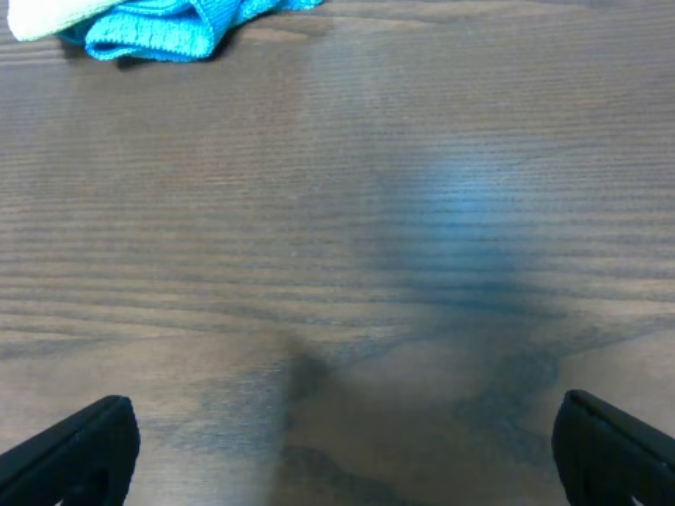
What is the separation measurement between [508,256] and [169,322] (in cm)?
14.6

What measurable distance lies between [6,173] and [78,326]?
0.112 m

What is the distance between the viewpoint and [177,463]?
0.169 meters

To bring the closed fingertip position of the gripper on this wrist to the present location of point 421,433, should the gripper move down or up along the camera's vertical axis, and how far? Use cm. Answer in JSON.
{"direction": "down", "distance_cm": 3.1}

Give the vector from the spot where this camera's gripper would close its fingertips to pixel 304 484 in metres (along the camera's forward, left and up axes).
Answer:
(0.065, 0.011, -0.048)

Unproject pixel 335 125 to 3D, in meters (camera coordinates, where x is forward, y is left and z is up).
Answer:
(0.235, 0.001, 0.065)

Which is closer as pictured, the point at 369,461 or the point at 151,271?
the point at 369,461

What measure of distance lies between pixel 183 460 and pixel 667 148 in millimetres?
245

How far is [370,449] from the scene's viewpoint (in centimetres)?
16.3

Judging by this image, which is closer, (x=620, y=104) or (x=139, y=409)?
(x=139, y=409)

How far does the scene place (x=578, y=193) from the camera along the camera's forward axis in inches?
7.90

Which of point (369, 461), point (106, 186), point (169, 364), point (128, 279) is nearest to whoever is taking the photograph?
point (369, 461)

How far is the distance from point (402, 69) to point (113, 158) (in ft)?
0.536

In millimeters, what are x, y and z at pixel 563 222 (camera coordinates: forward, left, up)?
(195, -97, 13)

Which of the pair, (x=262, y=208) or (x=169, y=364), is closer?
(x=169, y=364)

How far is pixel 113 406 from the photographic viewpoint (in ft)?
0.293

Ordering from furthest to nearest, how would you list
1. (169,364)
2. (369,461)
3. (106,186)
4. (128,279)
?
(106,186), (128,279), (169,364), (369,461)

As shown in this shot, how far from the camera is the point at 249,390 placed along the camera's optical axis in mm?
178

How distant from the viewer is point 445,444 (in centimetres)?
16.1

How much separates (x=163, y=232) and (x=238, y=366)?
0.256 ft

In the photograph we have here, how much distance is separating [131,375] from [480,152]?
0.603 ft

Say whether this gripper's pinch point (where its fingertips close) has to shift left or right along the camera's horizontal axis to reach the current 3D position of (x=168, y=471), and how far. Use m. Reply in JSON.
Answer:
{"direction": "left", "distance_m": 0.062}

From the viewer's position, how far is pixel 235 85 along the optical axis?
258mm

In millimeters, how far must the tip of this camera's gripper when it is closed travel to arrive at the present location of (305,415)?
81

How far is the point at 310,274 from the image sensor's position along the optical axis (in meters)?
0.198

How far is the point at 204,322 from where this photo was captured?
19.3 centimetres

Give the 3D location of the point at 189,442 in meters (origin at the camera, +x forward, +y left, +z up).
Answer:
(0.172, 0.056, -0.071)
